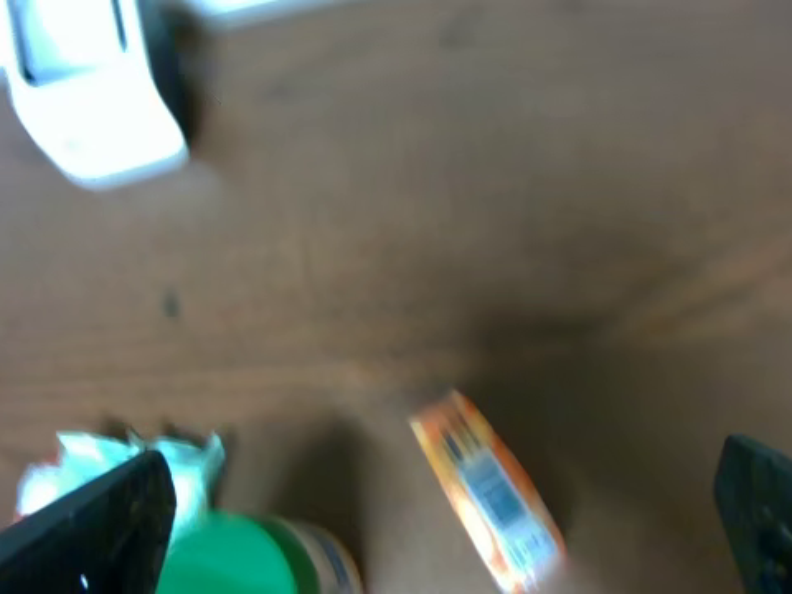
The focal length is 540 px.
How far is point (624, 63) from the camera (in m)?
0.36
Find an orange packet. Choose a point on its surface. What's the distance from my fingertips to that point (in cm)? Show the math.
Where the fingertips would meet: at (432, 490), depth ≈ 9.5 cm
Orange packet: at (492, 494), depth ≈ 20.4 cm
Forward = object depth - fingertip depth = 20.4 - 9.5 = 10.9 cm
Right of the fingertips ≈ 2.3 cm
Down from the fingertips ≈ 4.1 cm
Straight-line distance = sqrt(forward^2 + right^2 + down^2) = sqrt(10.9^2 + 2.3^2 + 4.1^2) = 11.9 cm
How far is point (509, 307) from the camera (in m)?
0.29
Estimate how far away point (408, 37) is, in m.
0.40
